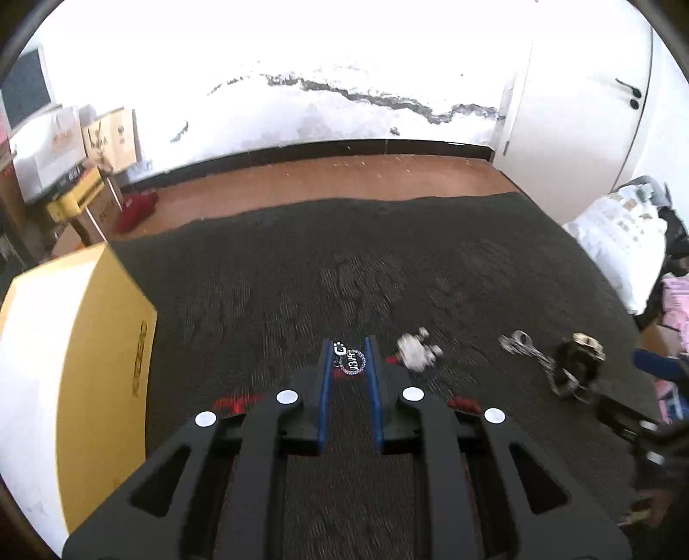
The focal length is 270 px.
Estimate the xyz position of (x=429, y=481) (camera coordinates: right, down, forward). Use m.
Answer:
(0.020, 0.047, 0.046)

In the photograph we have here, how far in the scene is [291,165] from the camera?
52.69 inches

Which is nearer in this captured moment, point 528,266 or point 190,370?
point 190,370

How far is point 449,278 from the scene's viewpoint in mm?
280

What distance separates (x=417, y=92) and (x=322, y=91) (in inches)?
21.00

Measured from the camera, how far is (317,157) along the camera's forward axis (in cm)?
138.3

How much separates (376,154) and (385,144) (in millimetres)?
81

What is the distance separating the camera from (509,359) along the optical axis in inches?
8.50

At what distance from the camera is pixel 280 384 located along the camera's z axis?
20.2 centimetres

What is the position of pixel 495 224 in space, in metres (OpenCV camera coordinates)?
(0.229, -0.083, 0.351)

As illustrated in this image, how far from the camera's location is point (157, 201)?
116.0 centimetres

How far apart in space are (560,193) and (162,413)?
1.71 meters

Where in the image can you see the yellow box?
(103, 353)

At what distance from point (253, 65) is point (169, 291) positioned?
1.26 m

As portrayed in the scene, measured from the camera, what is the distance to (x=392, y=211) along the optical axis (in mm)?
355

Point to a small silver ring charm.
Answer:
(352, 363)

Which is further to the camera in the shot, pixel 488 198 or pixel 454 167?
pixel 454 167

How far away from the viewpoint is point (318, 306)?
25.3 cm

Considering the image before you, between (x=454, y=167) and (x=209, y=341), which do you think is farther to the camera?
(x=454, y=167)
